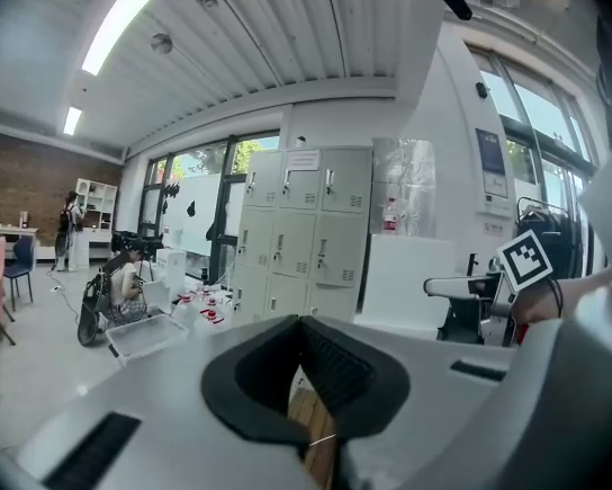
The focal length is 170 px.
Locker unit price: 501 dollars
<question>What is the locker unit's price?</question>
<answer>501 dollars</answer>
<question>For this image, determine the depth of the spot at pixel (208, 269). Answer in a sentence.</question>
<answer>It's 2.17 m away.</answer>
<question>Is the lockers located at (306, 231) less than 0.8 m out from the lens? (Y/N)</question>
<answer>N</answer>
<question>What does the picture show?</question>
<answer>A wide-angle view from a gripper shows a bright room with grey lockers, large windows, a few people and assorted equipment.</answer>
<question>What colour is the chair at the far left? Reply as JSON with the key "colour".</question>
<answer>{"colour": "blue"}</answer>
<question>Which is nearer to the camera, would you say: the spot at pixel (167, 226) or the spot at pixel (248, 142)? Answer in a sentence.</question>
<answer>The spot at pixel (167, 226) is nearer the lens.</answer>
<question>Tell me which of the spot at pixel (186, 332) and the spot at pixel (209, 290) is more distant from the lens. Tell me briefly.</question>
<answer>The spot at pixel (209, 290), by depth.</answer>
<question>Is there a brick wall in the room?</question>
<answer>Yes, there is a brown brick wall at the far left.</answer>
